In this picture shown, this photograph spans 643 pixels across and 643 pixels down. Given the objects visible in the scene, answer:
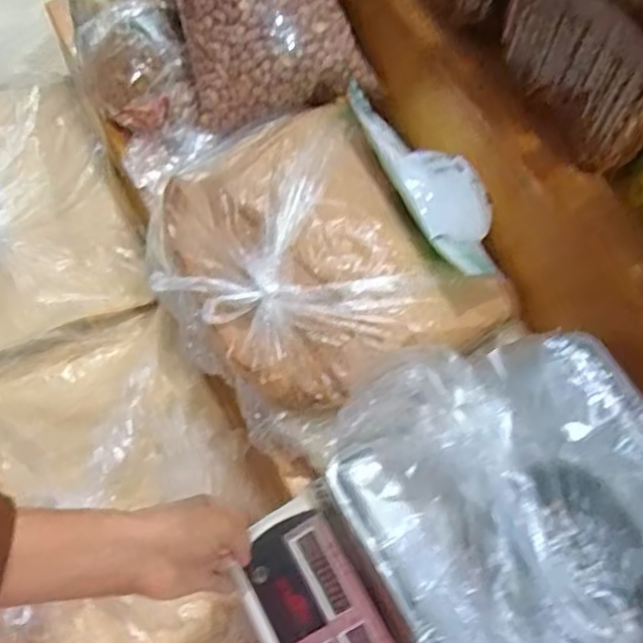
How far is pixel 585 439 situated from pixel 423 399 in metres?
0.136

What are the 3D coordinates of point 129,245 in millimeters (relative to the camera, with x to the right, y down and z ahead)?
(-235, -92, 778)

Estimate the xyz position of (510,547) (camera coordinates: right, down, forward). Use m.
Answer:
(0.119, 0.144, 0.412)

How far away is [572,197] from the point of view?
1.867 feet

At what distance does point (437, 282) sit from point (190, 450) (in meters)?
0.317

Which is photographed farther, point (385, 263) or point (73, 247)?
point (73, 247)

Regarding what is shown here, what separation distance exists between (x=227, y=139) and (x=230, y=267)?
16.0 centimetres

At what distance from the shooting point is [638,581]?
0.464 m

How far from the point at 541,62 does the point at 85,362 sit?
1.887 ft

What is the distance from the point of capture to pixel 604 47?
526mm

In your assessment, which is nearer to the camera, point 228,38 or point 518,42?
point 518,42

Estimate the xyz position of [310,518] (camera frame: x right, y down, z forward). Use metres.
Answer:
(-0.009, 0.156, 0.499)

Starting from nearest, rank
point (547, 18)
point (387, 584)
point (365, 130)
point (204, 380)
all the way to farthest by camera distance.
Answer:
1. point (387, 584)
2. point (547, 18)
3. point (365, 130)
4. point (204, 380)

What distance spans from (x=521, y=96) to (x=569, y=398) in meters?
0.288

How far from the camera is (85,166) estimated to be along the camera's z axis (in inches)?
30.77

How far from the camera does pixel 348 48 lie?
70.8 cm

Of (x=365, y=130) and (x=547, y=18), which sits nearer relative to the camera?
(x=547, y=18)

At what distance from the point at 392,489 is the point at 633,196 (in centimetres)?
31.7

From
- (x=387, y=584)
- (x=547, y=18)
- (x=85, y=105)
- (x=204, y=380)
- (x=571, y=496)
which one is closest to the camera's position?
(x=387, y=584)

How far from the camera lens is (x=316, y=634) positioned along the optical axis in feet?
1.575

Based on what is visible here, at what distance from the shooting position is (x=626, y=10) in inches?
19.78

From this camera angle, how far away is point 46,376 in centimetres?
75.0

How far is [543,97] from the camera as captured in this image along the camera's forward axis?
0.595 metres
